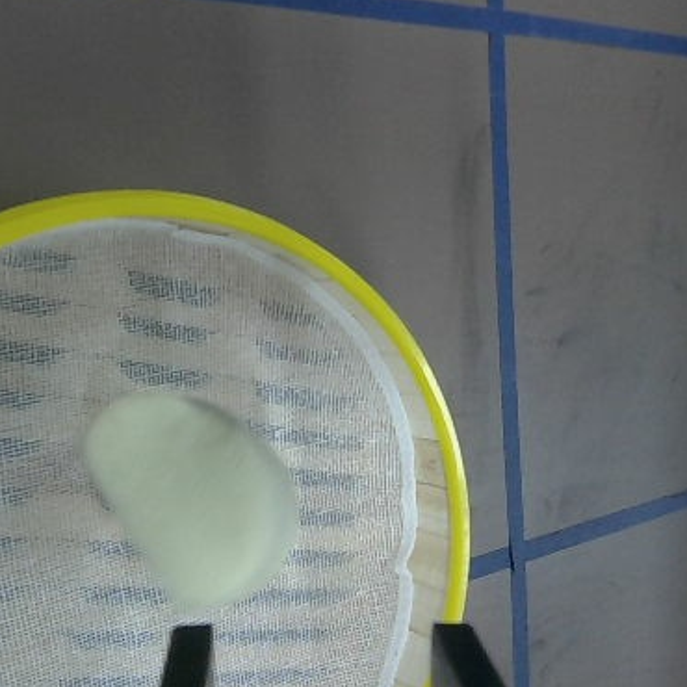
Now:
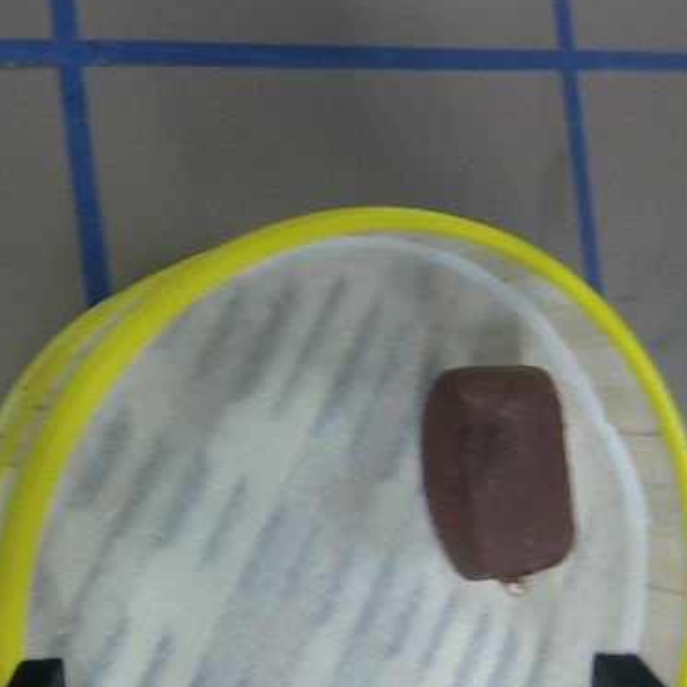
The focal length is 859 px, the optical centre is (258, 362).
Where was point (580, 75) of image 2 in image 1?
[506, 39]
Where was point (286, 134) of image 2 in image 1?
[179, 78]
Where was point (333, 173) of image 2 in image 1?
[232, 130]
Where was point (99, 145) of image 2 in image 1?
out of view
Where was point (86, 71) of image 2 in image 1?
out of view
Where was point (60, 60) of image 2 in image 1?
out of view
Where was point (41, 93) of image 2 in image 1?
out of view
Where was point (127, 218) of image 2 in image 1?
out of view
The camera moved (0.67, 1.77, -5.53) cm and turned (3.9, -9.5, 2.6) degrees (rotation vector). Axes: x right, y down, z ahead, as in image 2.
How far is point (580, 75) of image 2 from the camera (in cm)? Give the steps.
In image 1: (506, 39)
Lens distortion: small
Without the rotation = (506, 39) rotated by (-3.9, 9.5, -2.6) degrees = (647, 72)
Disparity in x = 647 − 580 = 67 px
Pixels from centre = 647 − 258 = 389 px
Depth = (focal length × move right − pixels from centre × move ahead) / disparity = (859 × 0.67 − 389 × (-5.53)) / 67 = (575.53 − (-2151.17)) / 67 = 2726.7 / 67 = 40.7 cm
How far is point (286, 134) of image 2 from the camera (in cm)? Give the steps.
In image 1: (179, 78)
Lens distortion: small
Without the rotation = (179, 78) rotated by (-3.9, 9.5, -2.6) degrees = (311, 143)
Disparity in x = 311 − 286 = 25 px
Pixels from centre = 311 − 258 = 53 px
Depth = (focal length × move right − pixels from centre × move ahead) / disparity = (859 × 0.67 − 53 × (-5.53)) / 25 = (575.53 − (-293.09)) / 25 = 868.62 / 25 = 34.7 cm
